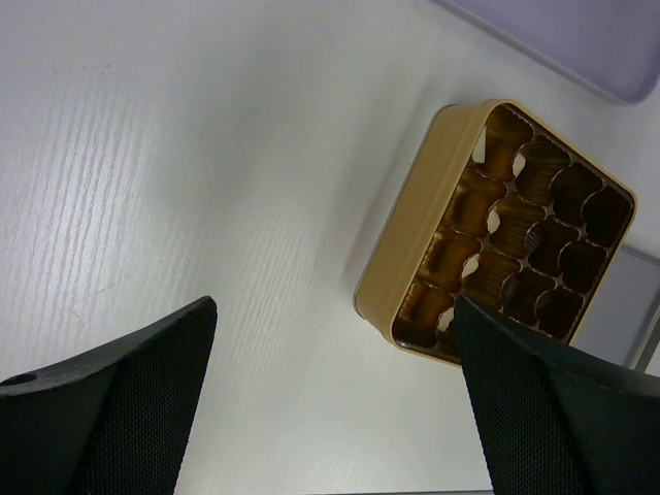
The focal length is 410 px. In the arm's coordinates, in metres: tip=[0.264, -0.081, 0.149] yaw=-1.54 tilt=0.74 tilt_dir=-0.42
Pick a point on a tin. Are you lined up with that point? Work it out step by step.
Tin: pixel (413, 258)
Spot straight below the gripper: (256, 234)
Offset right in the picture: about 0.095 m
Offset up in the picture: about -0.015 m
Picture right, in the arm's axes = (cos(yaw), sin(yaw)) = (cos(-1.54), sin(-1.54)) = (0.031, -1.000)
Picture up, in the arm's axes = (-sin(yaw), cos(yaw)) = (1.000, 0.031)
Move = offset right * picture right + offset up * picture up = 0.095 * (0.031, -1.000) + (-0.015) * (1.000, 0.031) = (-0.012, -0.095) m
New position = tip + move = (0.264, -0.081) + (-0.012, -0.095) = (0.252, -0.176) m
Distance to move = sqrt((-0.012)^2 + (-0.095)^2) = 0.096 m
Lined up (within 0.02 m)? 0.096 >= 0.02, so no
